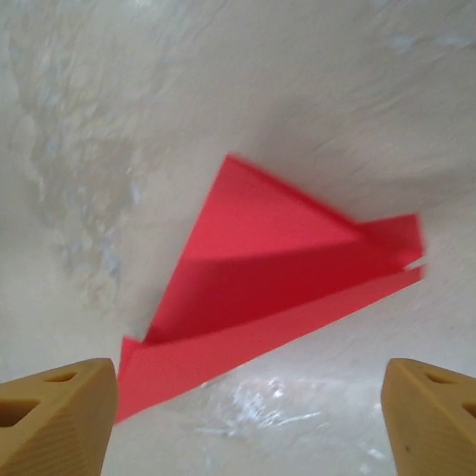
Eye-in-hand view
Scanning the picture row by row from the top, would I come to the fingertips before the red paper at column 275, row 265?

No.

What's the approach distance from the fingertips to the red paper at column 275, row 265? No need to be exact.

Around 8 centimetres.

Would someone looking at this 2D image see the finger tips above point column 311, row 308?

No.

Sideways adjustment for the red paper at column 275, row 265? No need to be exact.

Right: 1 centimetre.

